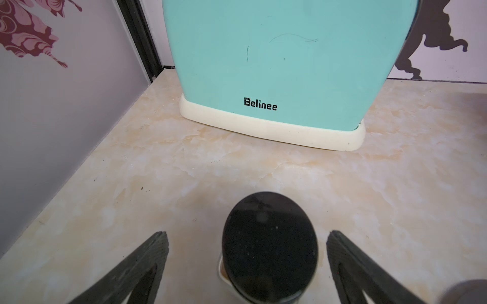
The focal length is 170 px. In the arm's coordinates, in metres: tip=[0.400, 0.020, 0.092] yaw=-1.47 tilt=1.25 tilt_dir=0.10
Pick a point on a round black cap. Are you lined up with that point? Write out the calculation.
Round black cap: at (268, 244)
Where the gripper would land if it went straight down: (245, 241)
Gap right in the image ≈ 0.009 m
Gap up in the image ≈ -0.009 m
Image right, in the arm's axes = (cos(yaw), sin(yaw)) = (cos(-1.47), sin(-1.47)) = (0.101, -0.995)
Image up, in the arm's axes = (-sin(yaw), cos(yaw)) = (0.995, 0.101)
Move = gap right × image right + gap up × image up = 0.009 × (0.101, -0.995) + (-0.009) × (0.995, 0.101) = (-0.008, -0.010) m
New position = tip + move = (0.400, 0.020) + (-0.008, -0.010) = (0.392, 0.010) m
Length of the move = √((-0.008)² + (-0.010)²) = 0.013 m
Lined up (within 0.02 m)? 0.013 < 0.02, so yes
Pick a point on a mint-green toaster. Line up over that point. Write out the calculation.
Mint-green toaster: at (276, 65)
Where the gripper would land if it went straight down: (245, 241)
Gap right in the image ≈ 0.033 m
Gap up in the image ≈ 0.144 m
Image right, in the arm's axes = (cos(yaw), sin(yaw)) = (cos(-1.47), sin(-1.47)) = (0.101, -0.995)
Image up, in the arm's axes = (-sin(yaw), cos(yaw)) = (0.995, 0.101)
Move = gap right × image right + gap up × image up = 0.033 × (0.101, -0.995) + 0.144 × (0.995, 0.101) = (0.147, -0.018) m
New position = tip + move = (0.400, 0.020) + (0.147, -0.018) = (0.547, 0.002) m
Length of the move = √(0.147² + (-0.018)²) = 0.148 m
Lined up before moving (within 0.02 m)? 0.148 ≥ 0.02, so no
